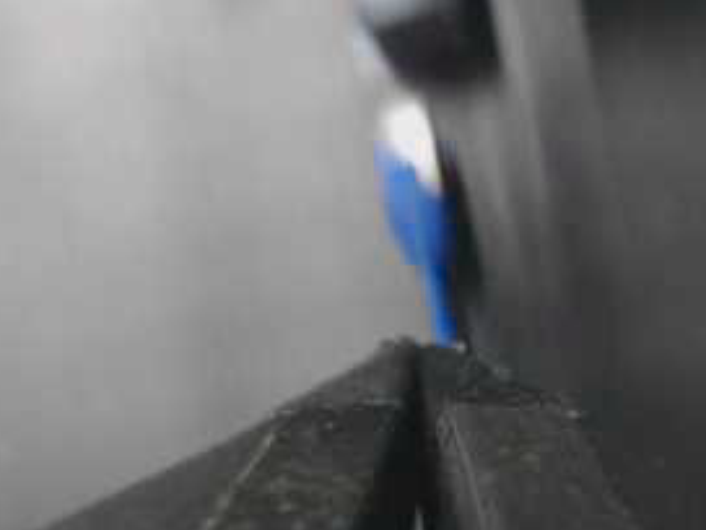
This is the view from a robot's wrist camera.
Q: What's the distance between the spot at pixel (63,245) and the blue boot near (416,214)? Answer in a sentence.
A: In the real scene, the spot at pixel (63,245) and the blue boot near (416,214) are separated by 8.1 centimeters, point to point.
Q: Depth reading at the spot at pixel (595,354)? Answer in a sentence.
A: The camera is separated from the spot at pixel (595,354) by 32.1 centimeters.
Q: Could you estimate how far the blue boot near (416,214) is from the camera? Answer in a sentence.
A: The distance from the camera to the blue boot near (416,214) is 33.3 centimeters.
Q: depth of the spot at pixel (543,131)
Answer in a sentence.
A: The scene depth at the spot at pixel (543,131) is 34.6 centimeters.
Q: Straight-line distance, the spot at pixel (543,131) to the spot at pixel (97,136)? Answer in a sentence.
A: The distance of the spot at pixel (543,131) from the spot at pixel (97,136) is about 10.0 centimeters.
